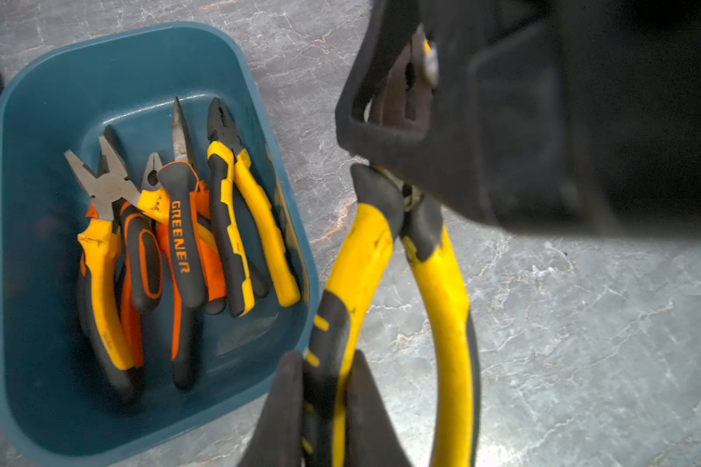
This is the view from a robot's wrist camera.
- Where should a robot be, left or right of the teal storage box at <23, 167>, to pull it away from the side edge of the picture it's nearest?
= right
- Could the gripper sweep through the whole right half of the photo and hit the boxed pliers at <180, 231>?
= no
